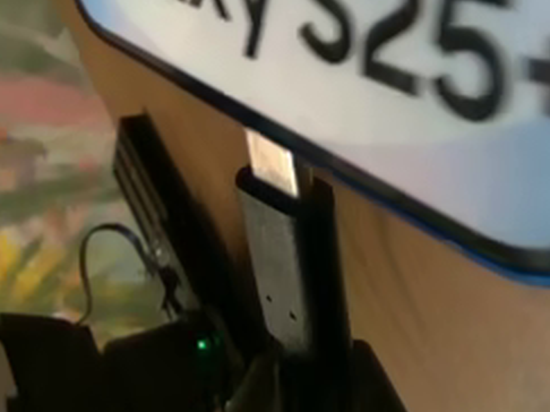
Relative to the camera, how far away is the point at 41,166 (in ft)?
3.60

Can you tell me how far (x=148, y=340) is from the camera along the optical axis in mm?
455

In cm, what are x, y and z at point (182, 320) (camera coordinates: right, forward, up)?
(-5.9, 48.1, -7.2)

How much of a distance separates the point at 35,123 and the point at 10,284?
1.169 ft

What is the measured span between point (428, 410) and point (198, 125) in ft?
0.79

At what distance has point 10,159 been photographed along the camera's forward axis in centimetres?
105.9

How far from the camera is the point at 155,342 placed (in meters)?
0.45

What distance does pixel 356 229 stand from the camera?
355 mm

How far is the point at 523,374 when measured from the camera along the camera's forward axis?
0.28 meters

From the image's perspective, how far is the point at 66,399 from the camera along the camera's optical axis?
398 millimetres

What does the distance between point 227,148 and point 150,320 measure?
16.4 cm

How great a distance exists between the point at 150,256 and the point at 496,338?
30.2cm

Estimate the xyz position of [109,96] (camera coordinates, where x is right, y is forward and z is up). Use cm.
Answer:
(-14.3, 63.7, 9.6)

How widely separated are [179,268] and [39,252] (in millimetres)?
816

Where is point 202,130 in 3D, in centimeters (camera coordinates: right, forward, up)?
(-4.7, 48.0, 5.0)

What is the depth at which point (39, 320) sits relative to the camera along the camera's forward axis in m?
0.42

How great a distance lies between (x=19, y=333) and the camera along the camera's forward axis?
403mm

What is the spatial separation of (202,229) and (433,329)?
22.3cm
